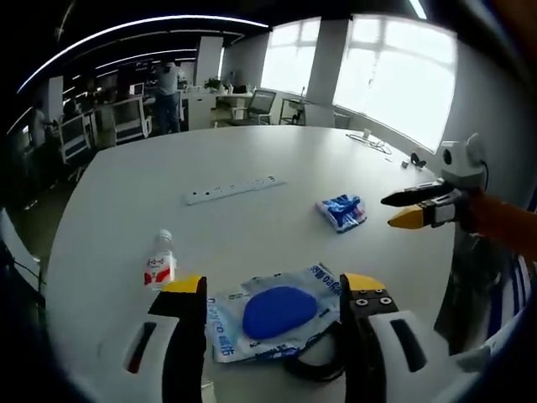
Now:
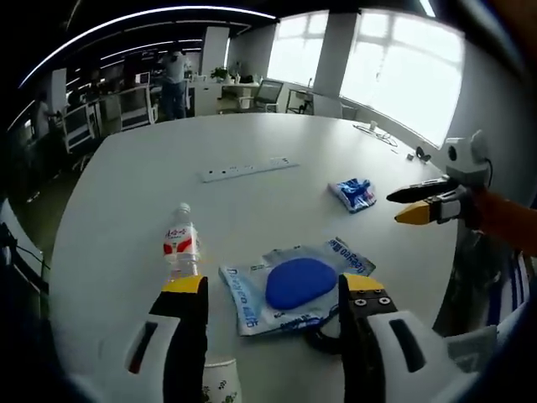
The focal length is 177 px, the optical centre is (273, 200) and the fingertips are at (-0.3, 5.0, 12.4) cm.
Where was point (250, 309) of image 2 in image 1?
[227, 338]
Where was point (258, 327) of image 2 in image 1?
[233, 356]
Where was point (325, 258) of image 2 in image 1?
[307, 286]
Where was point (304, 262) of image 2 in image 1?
[284, 290]
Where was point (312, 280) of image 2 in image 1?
[291, 309]
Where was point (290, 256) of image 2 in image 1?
[270, 284]
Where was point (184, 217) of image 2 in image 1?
[164, 245]
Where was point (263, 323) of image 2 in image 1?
[239, 352]
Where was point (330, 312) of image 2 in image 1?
[306, 343]
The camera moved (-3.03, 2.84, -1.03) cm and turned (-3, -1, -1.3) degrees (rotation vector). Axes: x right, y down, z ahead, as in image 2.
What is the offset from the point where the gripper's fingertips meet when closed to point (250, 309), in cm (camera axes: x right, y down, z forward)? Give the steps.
Match in image 1: (227, 338)
Lens distortion: too large to triangulate
Depth ≈ 18.1 cm
Right of the camera ≈ -2.7 cm
Down from the camera ≈ 13.0 cm
From the fingertips = (right, down, depth) − fingertips = (-2.7, 13.0, 18.1) − (-0.3, 5.0, 12.4) = (-2.4, 8.0, 5.7) cm
Would closing now pinch that exact spot? no
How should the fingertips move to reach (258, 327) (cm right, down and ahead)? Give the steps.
Match in image 1: (233, 356)
Lens distortion: too large to triangulate
Depth ≈ 16.1 cm
Right of the camera ≈ -1.8 cm
Down from the camera ≈ 14.4 cm
From the fingertips = (right, down, depth) − fingertips = (-1.8, 14.4, 16.1) − (-0.3, 5.0, 12.4) = (-1.5, 9.4, 3.7) cm
Would closing now pinch that exact spot? no
